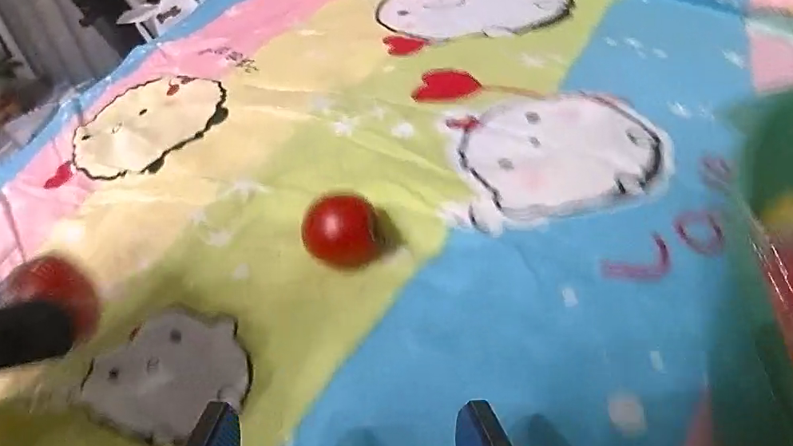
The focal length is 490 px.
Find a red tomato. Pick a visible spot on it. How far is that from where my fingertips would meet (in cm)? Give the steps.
Where the fingertips would meet: pixel (353, 419), depth: about 12.9 cm
Red tomato: pixel (338, 230), depth: about 19.6 cm
Forward = object depth - fingertip depth = 19.6 - 12.9 = 6.7 cm
Right of the fingertips: about -0.5 cm
Down from the fingertips: about -5.8 cm
Straight-line distance = sqrt(forward^2 + right^2 + down^2) = sqrt(6.7^2 + (-0.5)^2 + (-5.8)^2) = 8.9 cm
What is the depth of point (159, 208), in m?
0.273
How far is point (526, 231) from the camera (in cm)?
19.5
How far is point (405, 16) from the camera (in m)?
0.361
